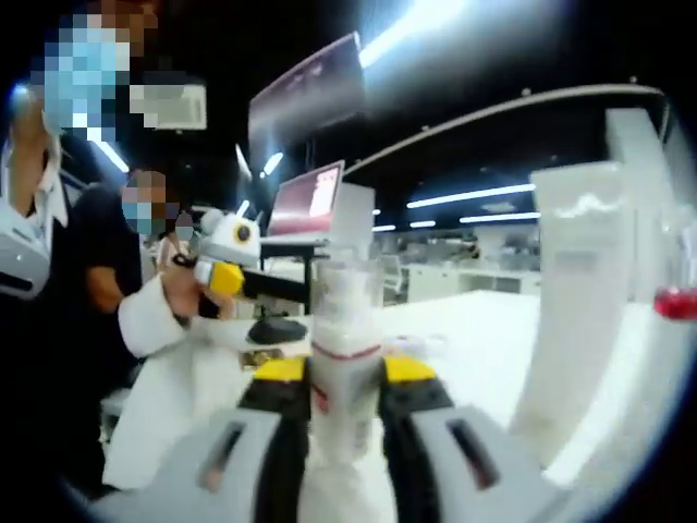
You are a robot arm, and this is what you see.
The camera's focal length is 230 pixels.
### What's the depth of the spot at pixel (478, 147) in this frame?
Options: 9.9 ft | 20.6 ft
9.9 ft

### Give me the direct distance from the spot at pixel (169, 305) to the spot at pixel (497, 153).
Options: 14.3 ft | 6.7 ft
14.3 ft

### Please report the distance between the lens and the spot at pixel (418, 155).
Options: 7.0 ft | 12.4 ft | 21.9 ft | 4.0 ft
12.4 ft

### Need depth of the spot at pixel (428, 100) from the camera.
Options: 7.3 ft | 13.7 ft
7.3 ft

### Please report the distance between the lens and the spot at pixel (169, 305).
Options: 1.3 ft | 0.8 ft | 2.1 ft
0.8 ft

